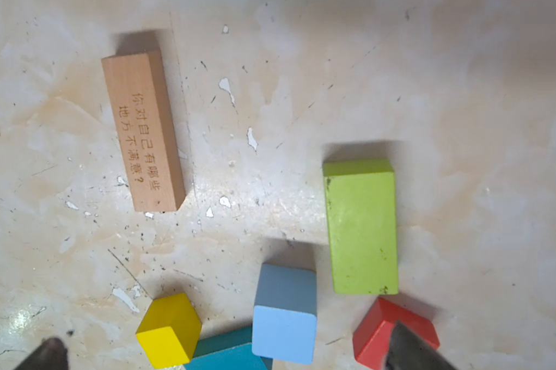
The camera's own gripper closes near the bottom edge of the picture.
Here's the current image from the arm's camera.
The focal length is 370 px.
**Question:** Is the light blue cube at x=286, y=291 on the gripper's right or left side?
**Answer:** right

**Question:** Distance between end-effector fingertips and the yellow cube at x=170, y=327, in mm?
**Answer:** 117 mm

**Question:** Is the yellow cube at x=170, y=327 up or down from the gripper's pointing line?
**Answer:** down

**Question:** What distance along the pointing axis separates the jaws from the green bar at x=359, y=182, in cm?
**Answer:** 7.7 cm

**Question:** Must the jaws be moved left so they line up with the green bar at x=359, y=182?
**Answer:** no

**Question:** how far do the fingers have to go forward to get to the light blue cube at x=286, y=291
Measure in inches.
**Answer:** 2.9 in

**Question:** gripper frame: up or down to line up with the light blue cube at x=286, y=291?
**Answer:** down

